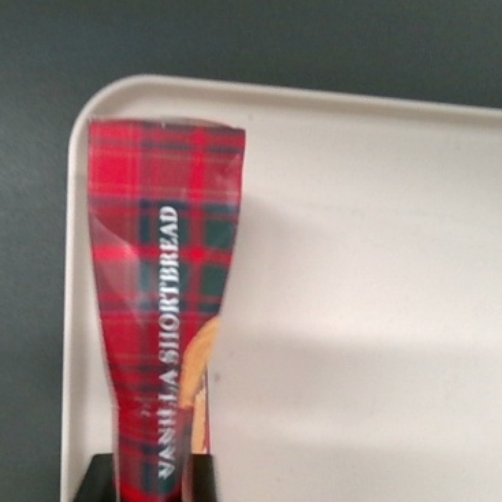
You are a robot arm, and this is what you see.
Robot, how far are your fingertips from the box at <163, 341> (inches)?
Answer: About 2.3 inches
